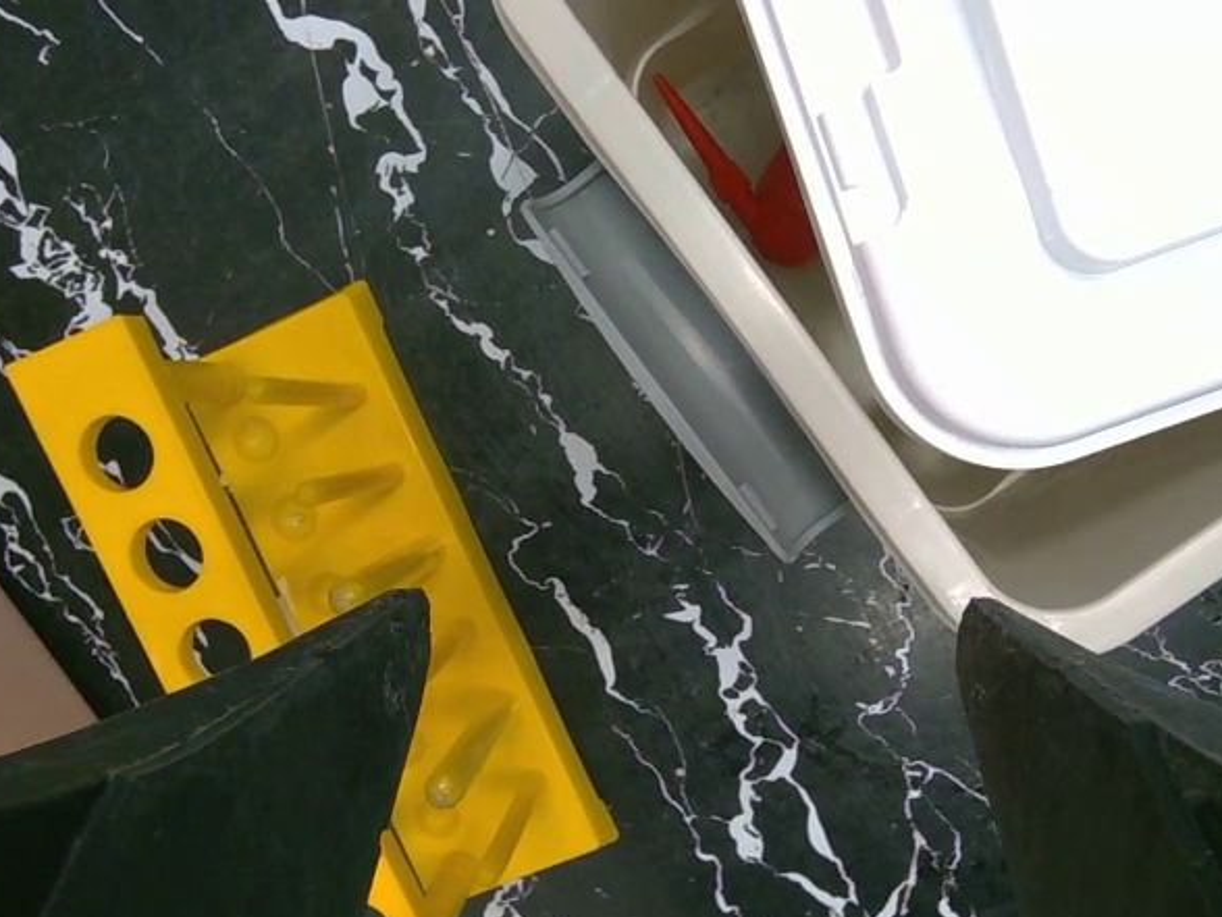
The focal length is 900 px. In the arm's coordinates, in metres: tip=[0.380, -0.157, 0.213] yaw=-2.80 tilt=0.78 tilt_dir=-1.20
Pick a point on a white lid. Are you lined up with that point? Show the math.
White lid: pixel (1162, 202)
Where the gripper would land if lowered vertically: (706, 503)
Error right in the image ≈ 0.090 m
Error up in the image ≈ 0.074 m
Image right, in the arm's axes = (cos(yaw), sin(yaw)) = (cos(-2.80), sin(-2.80)) = (-0.942, -0.335)
Image up, in the arm's axes = (-sin(yaw), cos(yaw)) = (0.335, -0.942)
Move = error right * image right + error up * image up = 0.090 * (-0.942, -0.335) + 0.074 * (0.335, -0.942) = (-0.060, -0.100) m
New position = tip + move = (0.380, -0.157) + (-0.060, -0.100) = (0.320, -0.257) m
Distance to move = sqrt((-0.060)^2 + (-0.100)^2) = 0.117 m
Lined up (within 0.02 m)? 0.117 >= 0.02, so no
